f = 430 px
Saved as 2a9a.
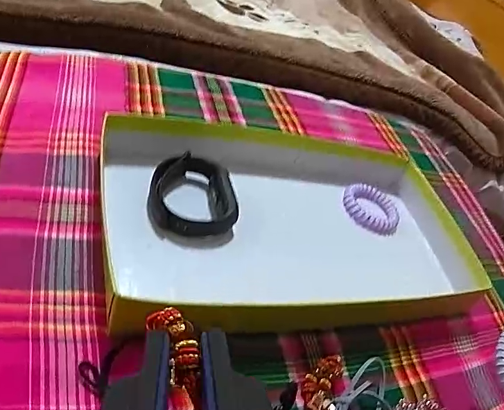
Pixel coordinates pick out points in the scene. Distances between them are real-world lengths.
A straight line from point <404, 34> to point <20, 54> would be 125 cm long.
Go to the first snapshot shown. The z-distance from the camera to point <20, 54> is 35 cm.
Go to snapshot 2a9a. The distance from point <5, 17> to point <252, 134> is 37 cm.
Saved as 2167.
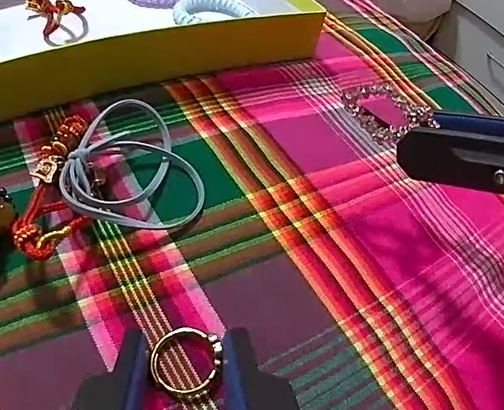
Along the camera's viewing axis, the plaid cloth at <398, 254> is 17 cm out.
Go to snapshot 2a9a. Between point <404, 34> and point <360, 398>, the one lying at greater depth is point <404, 34>.
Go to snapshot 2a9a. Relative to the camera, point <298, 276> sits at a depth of 27 cm.
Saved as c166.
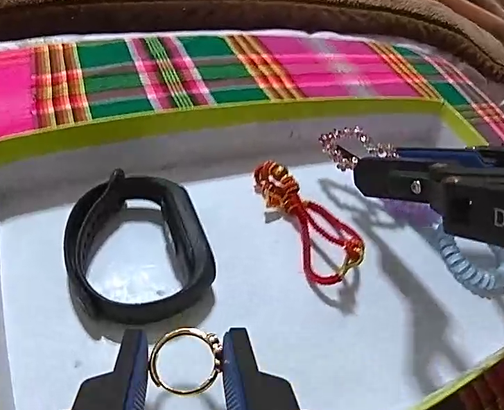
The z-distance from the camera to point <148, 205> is 19 cm.
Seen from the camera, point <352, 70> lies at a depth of 33 cm.
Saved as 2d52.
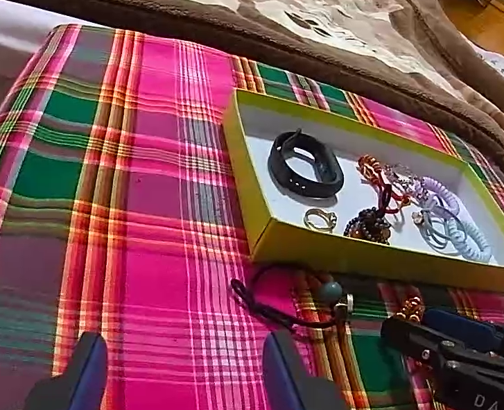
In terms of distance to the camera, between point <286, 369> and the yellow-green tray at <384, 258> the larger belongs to the yellow-green tray at <384, 258>.
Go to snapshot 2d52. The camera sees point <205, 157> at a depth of 30 cm.
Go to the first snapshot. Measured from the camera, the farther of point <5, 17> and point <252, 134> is point <5, 17>.
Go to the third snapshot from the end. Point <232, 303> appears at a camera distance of 14 cm.
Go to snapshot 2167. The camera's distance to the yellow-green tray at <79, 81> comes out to 18 cm.
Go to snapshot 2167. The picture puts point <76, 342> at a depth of 12 cm.
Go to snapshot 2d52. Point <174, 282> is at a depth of 21 cm.
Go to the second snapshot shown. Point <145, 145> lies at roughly 17 cm from the camera.
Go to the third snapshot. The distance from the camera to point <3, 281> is 15 cm.
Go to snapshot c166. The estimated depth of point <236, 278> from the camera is 17 cm.
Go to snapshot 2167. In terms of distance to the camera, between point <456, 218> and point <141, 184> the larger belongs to point <456, 218>.
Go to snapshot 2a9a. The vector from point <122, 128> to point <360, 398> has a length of 23 cm.
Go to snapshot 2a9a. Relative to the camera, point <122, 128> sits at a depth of 28 cm.
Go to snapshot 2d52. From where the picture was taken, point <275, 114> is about 35 cm away.
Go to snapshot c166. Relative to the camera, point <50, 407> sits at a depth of 12 cm.
